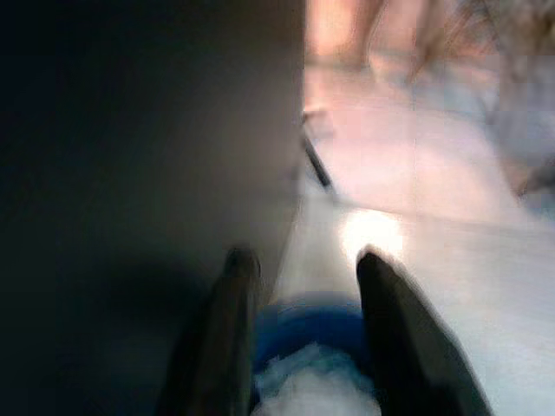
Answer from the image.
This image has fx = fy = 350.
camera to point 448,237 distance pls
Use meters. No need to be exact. 0.91 m
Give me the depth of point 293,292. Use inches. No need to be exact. 32 in
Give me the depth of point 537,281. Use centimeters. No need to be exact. 83 cm
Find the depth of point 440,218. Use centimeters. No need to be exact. 95 cm
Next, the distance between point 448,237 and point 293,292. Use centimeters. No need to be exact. 43 cm
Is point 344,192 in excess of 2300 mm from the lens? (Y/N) N
